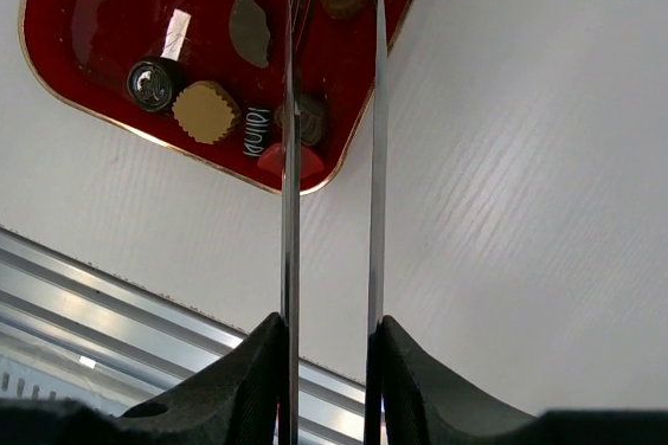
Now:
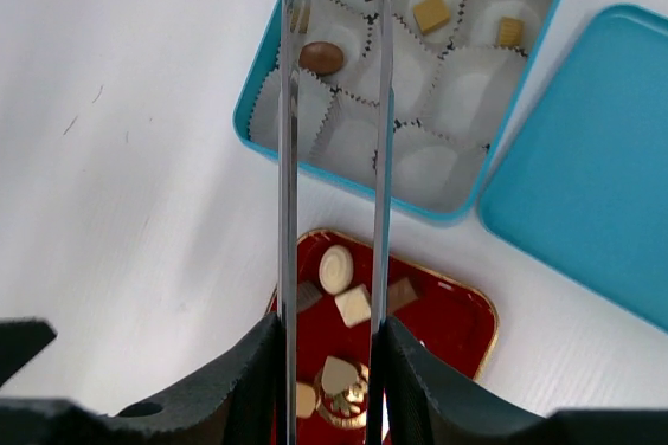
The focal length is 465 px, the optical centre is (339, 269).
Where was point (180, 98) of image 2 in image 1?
out of view
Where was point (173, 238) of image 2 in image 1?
out of view
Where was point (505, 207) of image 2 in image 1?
out of view
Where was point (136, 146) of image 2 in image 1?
out of view
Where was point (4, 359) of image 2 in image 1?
moved
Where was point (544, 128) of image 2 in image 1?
out of view
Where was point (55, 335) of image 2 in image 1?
out of view
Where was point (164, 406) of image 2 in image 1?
on the gripper
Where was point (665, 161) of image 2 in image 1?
out of view
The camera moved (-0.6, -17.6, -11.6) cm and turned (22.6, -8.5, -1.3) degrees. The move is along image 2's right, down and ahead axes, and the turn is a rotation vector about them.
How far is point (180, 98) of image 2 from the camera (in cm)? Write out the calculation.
Match in image 1: out of view, so can't triangulate
Estimated depth: about 41.0 cm
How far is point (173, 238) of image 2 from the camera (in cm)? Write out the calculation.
Match in image 1: out of view, so can't triangulate
Estimated depth: about 41.1 cm
